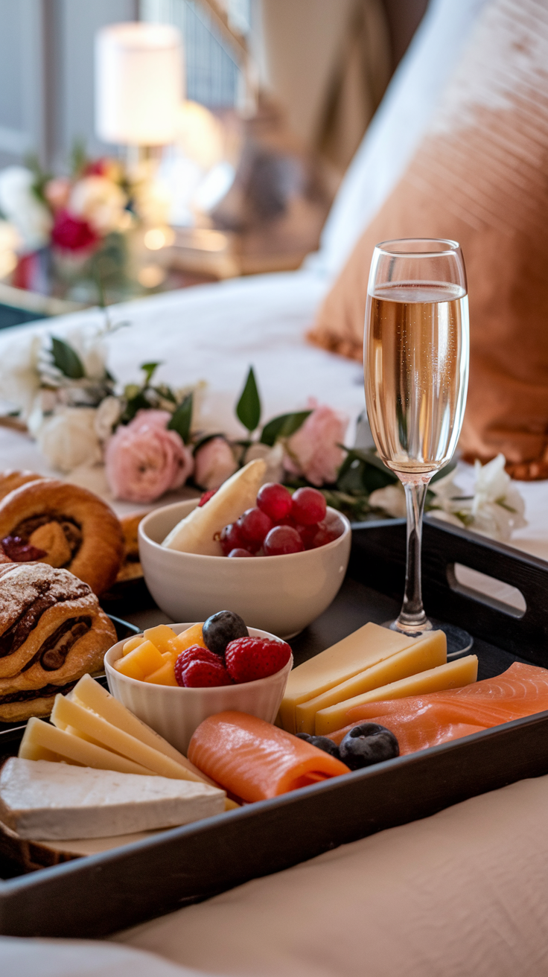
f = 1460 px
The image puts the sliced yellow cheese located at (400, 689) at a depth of 71.9 centimetres.
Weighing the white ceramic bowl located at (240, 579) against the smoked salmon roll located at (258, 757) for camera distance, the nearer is the smoked salmon roll.
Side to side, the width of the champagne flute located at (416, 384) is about 5.3 centimetres.
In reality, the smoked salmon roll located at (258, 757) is 3.6 centimetres wide.
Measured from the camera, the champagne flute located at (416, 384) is 77.8 centimetres away.
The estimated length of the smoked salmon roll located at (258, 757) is 7.1 centimetres.
